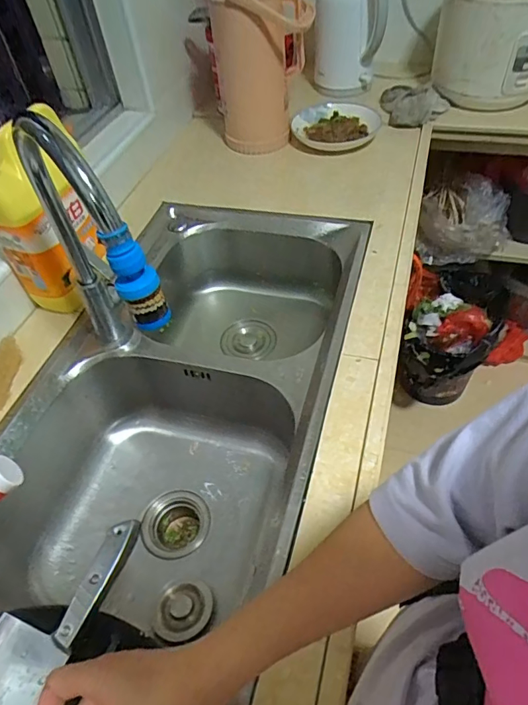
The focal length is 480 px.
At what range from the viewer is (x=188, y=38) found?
1.181 metres

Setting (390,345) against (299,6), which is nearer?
(390,345)

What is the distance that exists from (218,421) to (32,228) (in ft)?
1.338

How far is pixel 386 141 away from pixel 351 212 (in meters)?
0.311

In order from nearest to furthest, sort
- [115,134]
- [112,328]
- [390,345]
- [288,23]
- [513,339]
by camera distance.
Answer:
1. [390,345]
2. [112,328]
3. [288,23]
4. [115,134]
5. [513,339]

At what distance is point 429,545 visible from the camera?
30.4cm

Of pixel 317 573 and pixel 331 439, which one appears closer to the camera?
pixel 317 573

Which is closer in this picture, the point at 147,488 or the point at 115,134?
the point at 147,488

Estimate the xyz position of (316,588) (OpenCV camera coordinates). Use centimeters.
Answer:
(3.5, 15.8, 31.5)

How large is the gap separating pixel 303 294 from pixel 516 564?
793 millimetres

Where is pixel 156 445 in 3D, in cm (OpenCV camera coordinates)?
(-18.6, 16.2, 82.7)

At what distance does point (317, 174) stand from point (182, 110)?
424 millimetres

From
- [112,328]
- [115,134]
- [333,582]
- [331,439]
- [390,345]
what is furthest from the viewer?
[115,134]

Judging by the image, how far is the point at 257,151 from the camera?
1.127 m

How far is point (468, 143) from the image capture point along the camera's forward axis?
1.122m

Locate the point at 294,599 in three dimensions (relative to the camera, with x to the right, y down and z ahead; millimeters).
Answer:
(20, 165, 314)

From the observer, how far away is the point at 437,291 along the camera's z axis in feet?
4.681

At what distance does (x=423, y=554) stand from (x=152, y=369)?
566mm

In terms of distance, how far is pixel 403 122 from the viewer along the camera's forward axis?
1121mm

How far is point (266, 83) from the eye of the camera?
103.8 cm

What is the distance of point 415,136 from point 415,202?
0.282m

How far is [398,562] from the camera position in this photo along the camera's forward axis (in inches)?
12.23

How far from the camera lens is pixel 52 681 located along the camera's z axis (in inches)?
12.61
